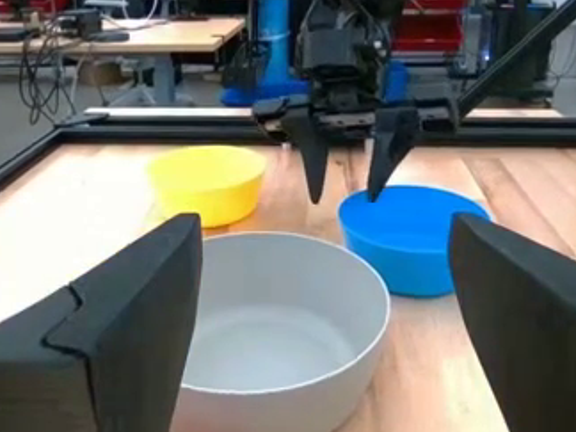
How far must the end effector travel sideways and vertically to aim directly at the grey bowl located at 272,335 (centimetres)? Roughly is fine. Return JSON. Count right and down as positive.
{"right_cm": -1, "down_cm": 20}
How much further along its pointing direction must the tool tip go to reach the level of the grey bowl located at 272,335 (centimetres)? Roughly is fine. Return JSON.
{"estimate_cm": 22}
